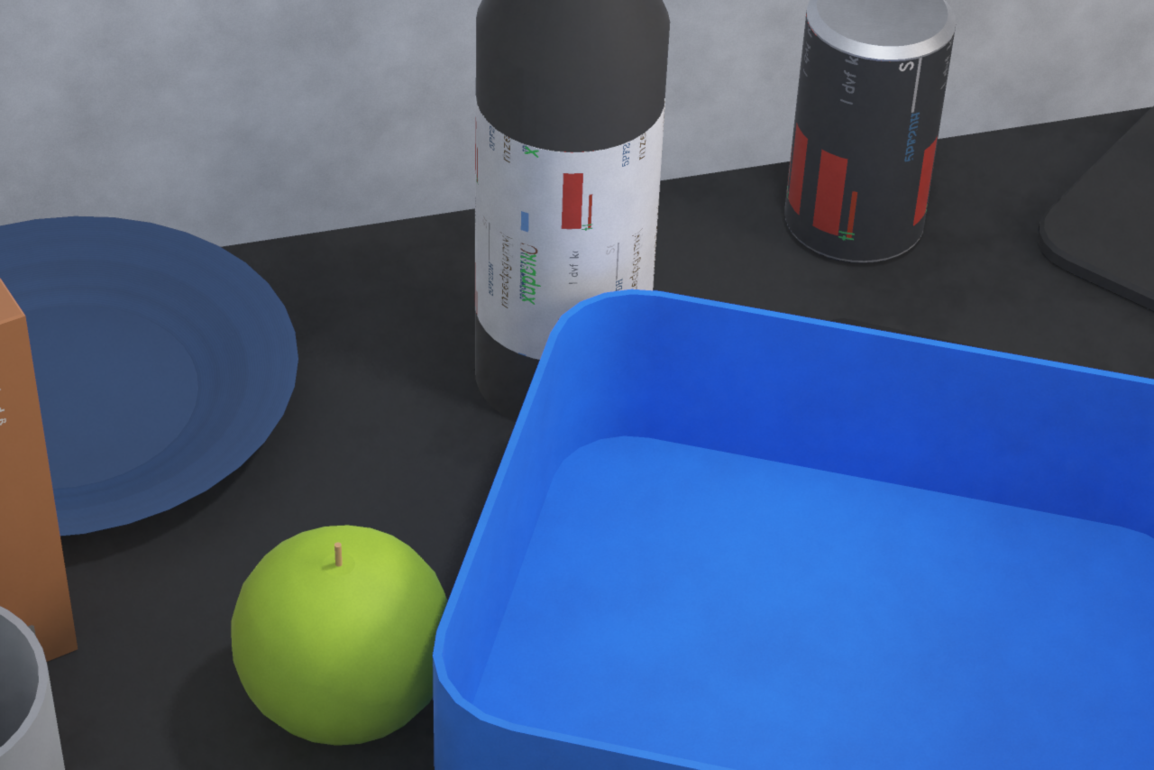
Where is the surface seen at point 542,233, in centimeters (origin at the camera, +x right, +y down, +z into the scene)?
(-1.4, -6.1, 100.8)

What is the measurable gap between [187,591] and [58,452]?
9.7cm

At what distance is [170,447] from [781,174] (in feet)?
1.112

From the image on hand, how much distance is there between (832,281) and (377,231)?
0.214 m

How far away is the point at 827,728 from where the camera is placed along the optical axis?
0.958m

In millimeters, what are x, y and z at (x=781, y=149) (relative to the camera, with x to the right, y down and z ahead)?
(123, -142, 1516)

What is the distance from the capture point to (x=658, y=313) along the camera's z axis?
3.367 feet

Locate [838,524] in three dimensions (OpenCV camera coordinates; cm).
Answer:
(10.8, 5.8, 103.9)

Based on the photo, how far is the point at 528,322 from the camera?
41.01 inches

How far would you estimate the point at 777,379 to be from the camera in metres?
1.035

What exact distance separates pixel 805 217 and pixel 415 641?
34.5 cm

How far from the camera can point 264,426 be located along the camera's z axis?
1.048 metres

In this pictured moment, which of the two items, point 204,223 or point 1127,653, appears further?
point 204,223

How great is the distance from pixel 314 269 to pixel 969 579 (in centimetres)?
33.8

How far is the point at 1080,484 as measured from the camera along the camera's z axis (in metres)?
1.033

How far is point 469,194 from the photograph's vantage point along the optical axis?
1473 millimetres

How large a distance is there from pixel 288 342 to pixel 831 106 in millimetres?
261

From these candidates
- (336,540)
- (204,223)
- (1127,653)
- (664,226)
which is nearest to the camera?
(336,540)

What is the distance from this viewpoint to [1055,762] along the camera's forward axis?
3.116 ft

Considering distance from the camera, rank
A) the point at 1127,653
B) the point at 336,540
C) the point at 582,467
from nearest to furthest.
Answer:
the point at 336,540, the point at 1127,653, the point at 582,467

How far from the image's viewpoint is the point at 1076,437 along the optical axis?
40.04 inches

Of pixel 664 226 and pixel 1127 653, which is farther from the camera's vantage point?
pixel 664 226

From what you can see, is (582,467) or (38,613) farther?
(582,467)
